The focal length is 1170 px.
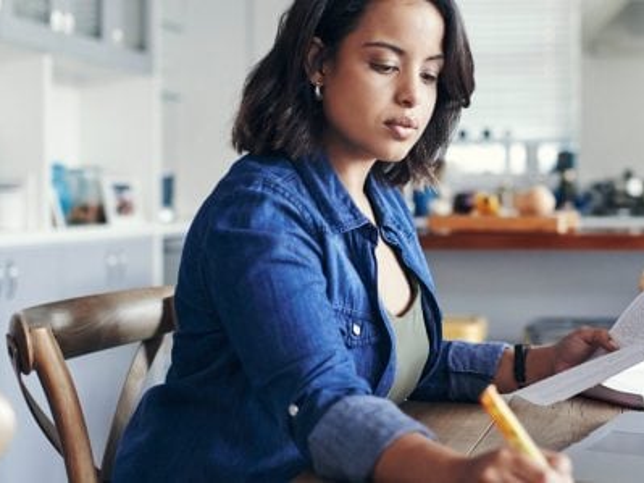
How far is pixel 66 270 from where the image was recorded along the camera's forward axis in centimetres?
376

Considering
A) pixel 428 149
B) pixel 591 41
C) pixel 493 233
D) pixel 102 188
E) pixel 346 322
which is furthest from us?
pixel 591 41

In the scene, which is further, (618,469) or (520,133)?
(520,133)

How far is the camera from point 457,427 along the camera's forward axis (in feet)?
4.19

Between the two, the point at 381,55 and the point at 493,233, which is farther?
the point at 493,233

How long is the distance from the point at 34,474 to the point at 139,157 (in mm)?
1481

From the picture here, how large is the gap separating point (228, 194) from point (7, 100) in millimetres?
2839

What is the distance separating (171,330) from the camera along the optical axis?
1.76 m

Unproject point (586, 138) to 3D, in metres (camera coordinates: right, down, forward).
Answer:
(1.52, -0.59, 6.65)

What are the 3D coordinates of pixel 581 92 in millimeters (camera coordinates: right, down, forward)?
(1490, -854, 6636)

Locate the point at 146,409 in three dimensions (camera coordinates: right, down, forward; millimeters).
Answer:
(-196, 188, 1331)

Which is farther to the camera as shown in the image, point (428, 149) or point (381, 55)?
point (428, 149)

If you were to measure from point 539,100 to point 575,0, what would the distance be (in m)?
0.60

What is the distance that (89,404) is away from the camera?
3946 mm

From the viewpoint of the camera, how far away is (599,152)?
21.8ft

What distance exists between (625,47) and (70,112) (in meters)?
3.27

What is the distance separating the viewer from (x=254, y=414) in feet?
4.02

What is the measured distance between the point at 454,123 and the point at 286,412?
0.66m

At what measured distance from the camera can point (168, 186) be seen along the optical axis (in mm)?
5323

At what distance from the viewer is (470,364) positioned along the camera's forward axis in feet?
4.83

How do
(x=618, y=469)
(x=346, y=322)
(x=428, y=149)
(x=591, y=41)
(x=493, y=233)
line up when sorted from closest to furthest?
(x=618, y=469), (x=346, y=322), (x=428, y=149), (x=493, y=233), (x=591, y=41)

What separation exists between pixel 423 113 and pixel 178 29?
443 cm

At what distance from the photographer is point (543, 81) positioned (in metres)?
6.67
